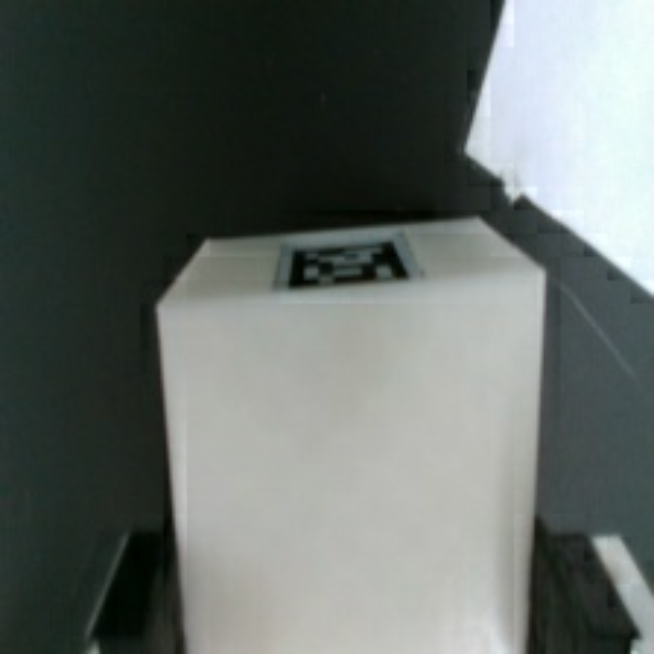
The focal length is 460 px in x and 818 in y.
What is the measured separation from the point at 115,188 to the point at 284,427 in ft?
0.214

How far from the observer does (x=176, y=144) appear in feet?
0.354

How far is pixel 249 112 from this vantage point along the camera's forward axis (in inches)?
4.20

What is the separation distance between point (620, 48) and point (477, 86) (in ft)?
0.105

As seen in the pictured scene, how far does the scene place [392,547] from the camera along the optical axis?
7.2cm

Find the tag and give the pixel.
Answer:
(345,264)

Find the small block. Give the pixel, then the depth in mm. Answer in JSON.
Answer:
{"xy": [351, 410], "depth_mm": 69}

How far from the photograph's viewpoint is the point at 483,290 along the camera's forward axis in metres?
0.068

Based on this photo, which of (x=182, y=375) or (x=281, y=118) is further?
(x=281, y=118)

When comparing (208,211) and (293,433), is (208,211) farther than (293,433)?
Yes

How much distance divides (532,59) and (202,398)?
0.275ft

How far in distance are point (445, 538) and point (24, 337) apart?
0.105m

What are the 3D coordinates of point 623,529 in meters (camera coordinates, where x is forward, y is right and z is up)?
(0.121, 0.076, -0.031)

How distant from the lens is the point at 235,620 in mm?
74

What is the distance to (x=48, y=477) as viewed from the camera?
12.0 cm

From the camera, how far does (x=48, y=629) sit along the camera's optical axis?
0.127 metres

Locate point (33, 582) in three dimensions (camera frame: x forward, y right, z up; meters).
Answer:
(0.125, -0.081, -0.040)

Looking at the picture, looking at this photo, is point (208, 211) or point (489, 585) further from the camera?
point (208, 211)

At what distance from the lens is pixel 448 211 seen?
110mm
